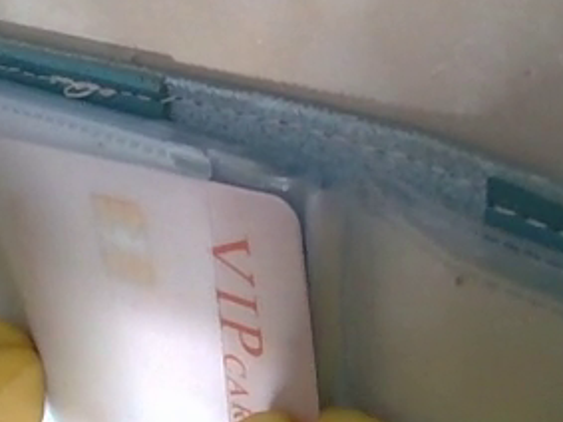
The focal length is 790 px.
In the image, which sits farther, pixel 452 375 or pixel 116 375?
pixel 116 375

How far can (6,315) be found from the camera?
12.9cm

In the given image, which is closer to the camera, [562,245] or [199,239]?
[562,245]

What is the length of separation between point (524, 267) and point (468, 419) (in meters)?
0.02

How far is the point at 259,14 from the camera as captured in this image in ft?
0.27

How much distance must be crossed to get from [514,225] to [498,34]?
0.02 m

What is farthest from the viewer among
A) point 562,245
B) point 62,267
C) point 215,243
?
point 62,267

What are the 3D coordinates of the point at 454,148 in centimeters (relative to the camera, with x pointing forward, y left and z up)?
(7.4, -1.7, 0.6)

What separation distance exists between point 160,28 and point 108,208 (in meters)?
0.02

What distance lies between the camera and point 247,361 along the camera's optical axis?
9.6cm

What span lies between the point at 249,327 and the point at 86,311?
0.03 metres

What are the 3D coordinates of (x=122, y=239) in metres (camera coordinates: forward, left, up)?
(0.101, 0.020, -0.004)

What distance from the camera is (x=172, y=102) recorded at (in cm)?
9.2

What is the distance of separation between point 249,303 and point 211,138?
0.02 metres

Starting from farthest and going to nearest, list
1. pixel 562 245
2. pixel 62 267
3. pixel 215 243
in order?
1. pixel 62 267
2. pixel 215 243
3. pixel 562 245

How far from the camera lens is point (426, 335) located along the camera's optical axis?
0.08m

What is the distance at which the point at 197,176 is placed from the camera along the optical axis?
0.293ft

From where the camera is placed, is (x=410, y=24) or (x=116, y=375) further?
(x=116, y=375)

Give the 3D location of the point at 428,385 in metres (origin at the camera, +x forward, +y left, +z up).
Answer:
(0.085, -0.016, -0.019)

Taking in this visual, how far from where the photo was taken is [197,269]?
95 mm

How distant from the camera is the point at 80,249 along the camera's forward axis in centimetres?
10.8

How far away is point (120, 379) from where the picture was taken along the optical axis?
114mm
